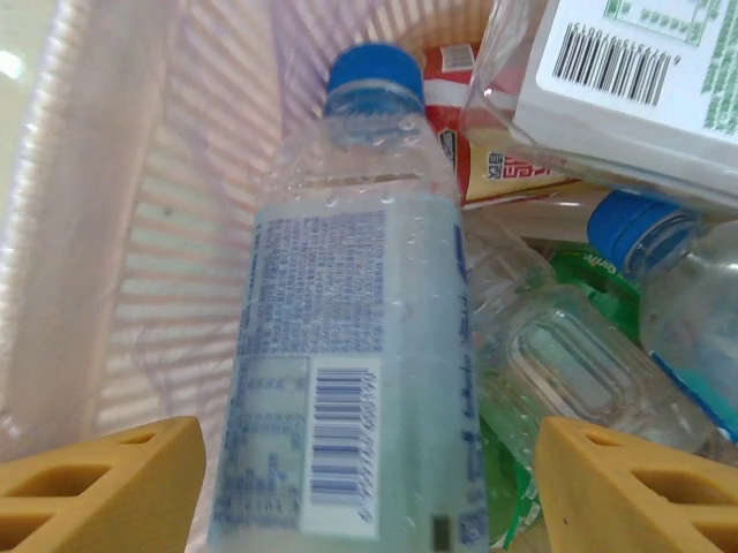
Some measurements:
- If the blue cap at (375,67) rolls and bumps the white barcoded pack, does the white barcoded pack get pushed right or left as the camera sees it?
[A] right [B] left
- [A]
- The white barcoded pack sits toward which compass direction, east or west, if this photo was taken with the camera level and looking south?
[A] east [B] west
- [B]
